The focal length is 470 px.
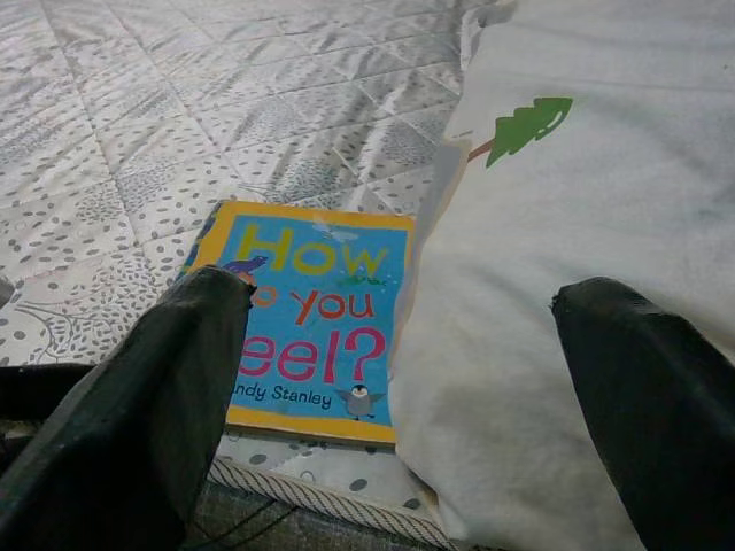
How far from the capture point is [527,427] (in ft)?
0.56

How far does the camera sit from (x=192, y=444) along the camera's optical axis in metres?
0.07

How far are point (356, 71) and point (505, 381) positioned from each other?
514mm

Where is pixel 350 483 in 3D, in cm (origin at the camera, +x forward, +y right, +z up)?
(23.0, -0.8, -10.3)

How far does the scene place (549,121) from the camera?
21.9 centimetres

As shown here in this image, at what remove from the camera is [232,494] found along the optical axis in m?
0.23

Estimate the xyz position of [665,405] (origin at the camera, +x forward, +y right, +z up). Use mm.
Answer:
(67, 43, -19)

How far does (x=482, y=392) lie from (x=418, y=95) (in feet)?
1.47

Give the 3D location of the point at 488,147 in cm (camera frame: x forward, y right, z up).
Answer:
(24.5, 6.4, 6.6)

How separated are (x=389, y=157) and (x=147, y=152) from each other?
23.4 centimetres

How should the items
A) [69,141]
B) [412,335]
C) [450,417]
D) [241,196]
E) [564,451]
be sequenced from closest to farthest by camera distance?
[564,451]
[450,417]
[412,335]
[241,196]
[69,141]

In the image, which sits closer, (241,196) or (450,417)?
(450,417)

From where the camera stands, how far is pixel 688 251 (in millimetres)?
153

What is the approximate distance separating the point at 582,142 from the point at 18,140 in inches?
20.55

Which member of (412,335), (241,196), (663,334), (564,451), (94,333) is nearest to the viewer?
(663,334)

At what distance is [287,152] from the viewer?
45.2 centimetres

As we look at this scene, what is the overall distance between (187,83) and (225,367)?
57.1cm

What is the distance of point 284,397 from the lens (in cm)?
26.1

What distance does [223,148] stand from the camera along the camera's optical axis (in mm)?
455

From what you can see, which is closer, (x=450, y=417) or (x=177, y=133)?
(x=450, y=417)

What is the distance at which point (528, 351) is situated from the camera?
0.570 feet

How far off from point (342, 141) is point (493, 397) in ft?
1.15

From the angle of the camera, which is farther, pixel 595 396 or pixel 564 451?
pixel 564 451
